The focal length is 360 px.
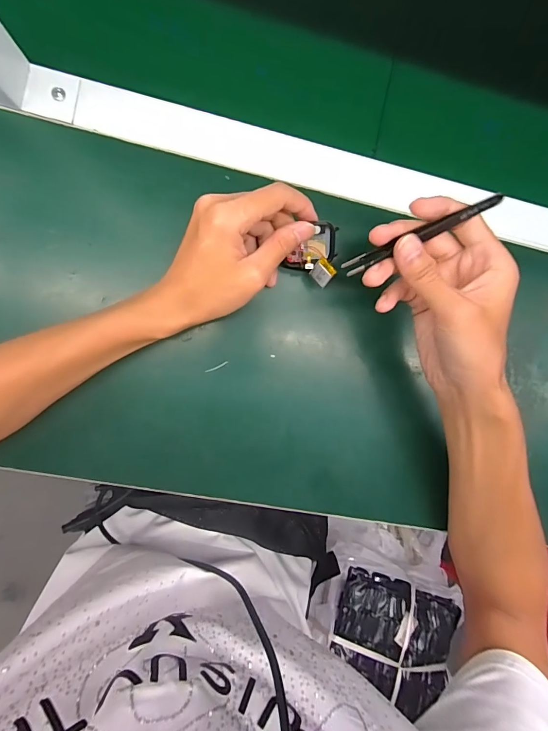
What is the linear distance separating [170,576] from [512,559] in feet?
0.982

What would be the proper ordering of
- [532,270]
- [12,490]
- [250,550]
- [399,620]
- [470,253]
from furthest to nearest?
[12,490] → [399,620] → [250,550] → [532,270] → [470,253]

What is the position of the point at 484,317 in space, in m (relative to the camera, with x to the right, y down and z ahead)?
(0.143, -0.033, 0.248)

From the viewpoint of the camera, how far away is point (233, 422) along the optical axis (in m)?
0.345

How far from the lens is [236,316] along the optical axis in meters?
0.332

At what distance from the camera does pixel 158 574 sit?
329 millimetres

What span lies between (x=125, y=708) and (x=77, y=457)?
0.177 m

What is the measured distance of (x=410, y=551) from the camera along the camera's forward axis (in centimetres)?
89.3

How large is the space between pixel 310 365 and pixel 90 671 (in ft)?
0.883

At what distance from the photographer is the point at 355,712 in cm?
24.6

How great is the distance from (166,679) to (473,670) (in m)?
0.227

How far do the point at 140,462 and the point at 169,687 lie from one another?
0.159 metres

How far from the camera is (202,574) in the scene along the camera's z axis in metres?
0.367

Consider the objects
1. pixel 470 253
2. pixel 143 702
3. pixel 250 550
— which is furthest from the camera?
pixel 250 550

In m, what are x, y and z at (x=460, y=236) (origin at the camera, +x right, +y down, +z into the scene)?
(0.136, -0.095, 0.265)

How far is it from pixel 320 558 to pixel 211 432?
268mm

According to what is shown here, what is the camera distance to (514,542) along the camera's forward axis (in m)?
0.311

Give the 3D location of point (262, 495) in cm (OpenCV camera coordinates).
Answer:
(-1.2, 12.4, 35.3)

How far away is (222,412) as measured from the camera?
0.342 m

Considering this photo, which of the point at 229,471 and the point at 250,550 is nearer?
the point at 229,471

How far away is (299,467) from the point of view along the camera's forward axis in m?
0.352

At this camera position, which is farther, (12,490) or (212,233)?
(12,490)

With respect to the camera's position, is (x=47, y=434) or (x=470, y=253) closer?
(x=470, y=253)
